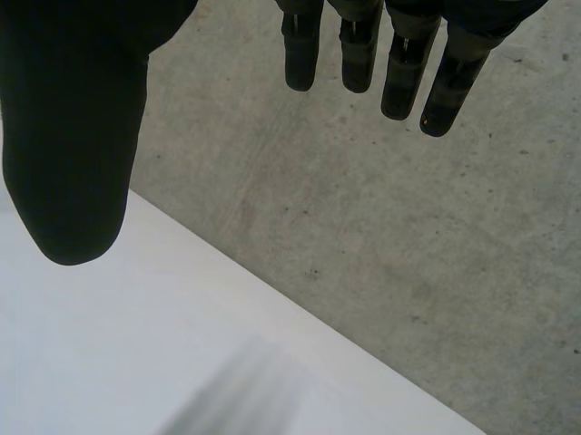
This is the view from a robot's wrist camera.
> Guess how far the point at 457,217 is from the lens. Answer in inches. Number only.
24.3
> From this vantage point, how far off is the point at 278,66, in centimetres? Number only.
68.7
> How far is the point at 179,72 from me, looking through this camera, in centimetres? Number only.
75.1
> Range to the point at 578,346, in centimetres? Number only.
58.1
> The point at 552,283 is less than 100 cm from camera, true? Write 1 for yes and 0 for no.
1
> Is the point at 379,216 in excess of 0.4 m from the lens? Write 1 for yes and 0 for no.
1
